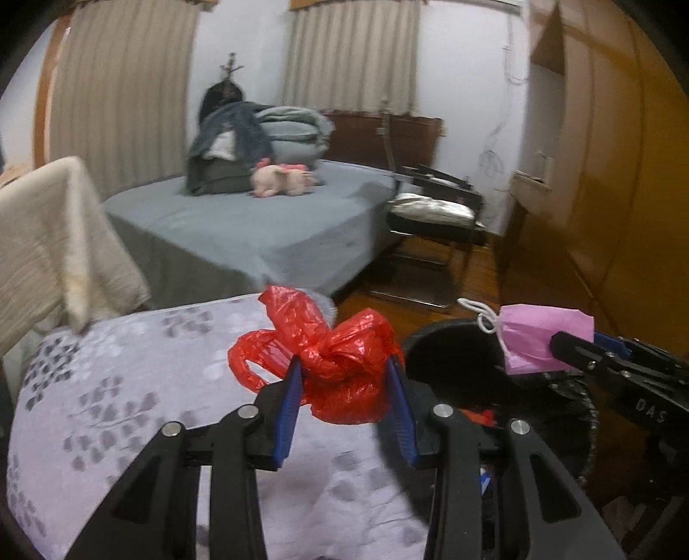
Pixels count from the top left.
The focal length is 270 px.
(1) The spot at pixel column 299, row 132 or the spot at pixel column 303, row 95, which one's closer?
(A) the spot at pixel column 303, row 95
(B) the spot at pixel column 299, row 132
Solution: B
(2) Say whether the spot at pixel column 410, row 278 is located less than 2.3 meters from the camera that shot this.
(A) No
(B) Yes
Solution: B
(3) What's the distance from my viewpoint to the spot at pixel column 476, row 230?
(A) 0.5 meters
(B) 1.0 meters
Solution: B
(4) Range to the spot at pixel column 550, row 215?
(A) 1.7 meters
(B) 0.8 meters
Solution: B
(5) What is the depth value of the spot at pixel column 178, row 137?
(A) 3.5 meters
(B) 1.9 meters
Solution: B
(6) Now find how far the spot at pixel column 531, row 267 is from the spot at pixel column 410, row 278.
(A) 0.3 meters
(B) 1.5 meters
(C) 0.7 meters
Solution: C
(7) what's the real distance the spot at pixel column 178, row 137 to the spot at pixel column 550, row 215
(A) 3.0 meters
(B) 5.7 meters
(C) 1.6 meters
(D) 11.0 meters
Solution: A
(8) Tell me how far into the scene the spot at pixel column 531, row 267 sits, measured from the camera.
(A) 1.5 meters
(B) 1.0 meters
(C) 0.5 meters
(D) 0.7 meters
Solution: B
